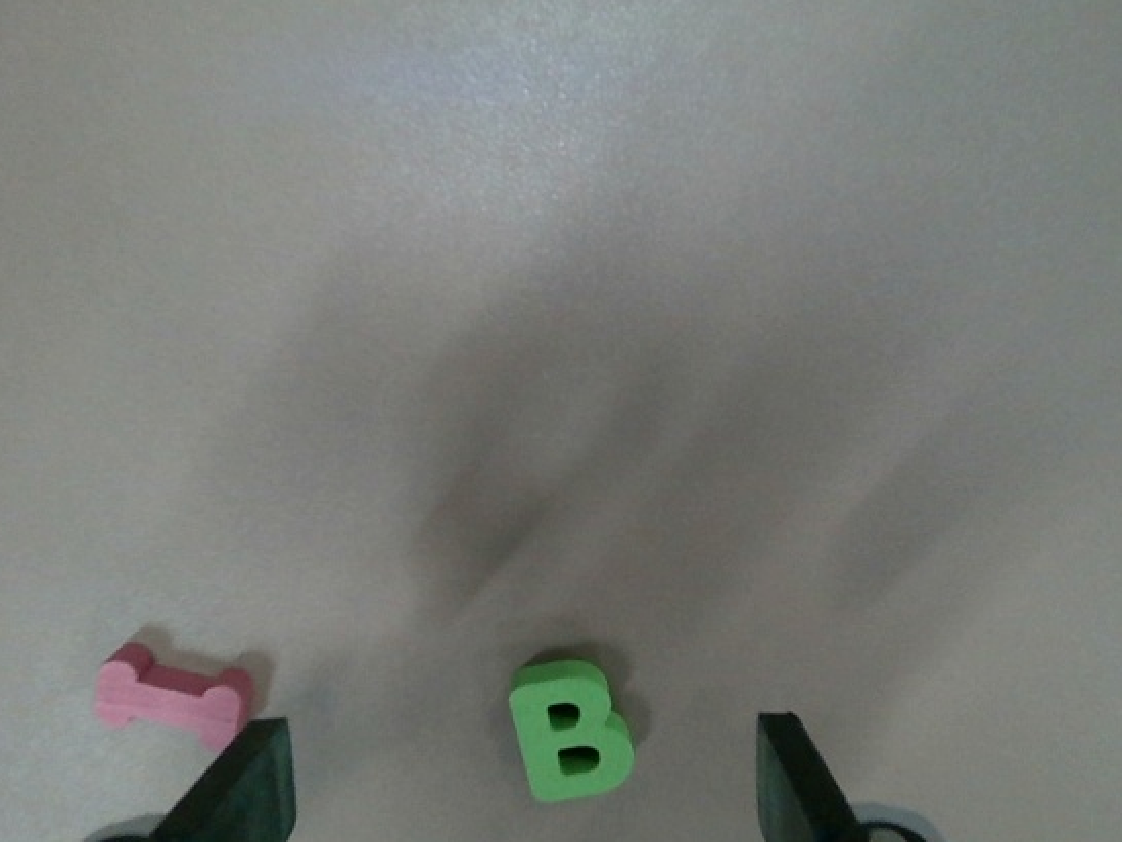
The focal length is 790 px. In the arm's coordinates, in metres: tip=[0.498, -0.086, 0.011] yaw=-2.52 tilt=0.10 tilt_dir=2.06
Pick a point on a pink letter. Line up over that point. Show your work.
Pink letter: pixel (178, 691)
Spot straight below the gripper: (530, 690)
Error right in the image ≈ -0.078 m
Error up in the image ≈ 0.002 m
Image right, in the arm's axes = (cos(yaw), sin(yaw)) = (cos(-2.52), sin(-2.52)) = (-0.813, -0.582)
Image up, in the arm's axes = (-sin(yaw), cos(yaw)) = (0.582, -0.813)
Move = error right * image right + error up * image up = -0.078 * (-0.813, -0.582) + 0.002 * (0.582, -0.813) = (0.065, 0.044) m
Target = tip + move = (0.498, -0.086) + (0.065, 0.044) = (0.563, -0.042) m
Distance to move = sqrt(0.065^2 + 0.044^2) = 0.078 m
Lined up to begin with (within 0.02 m)? 0.078 >= 0.02, so no
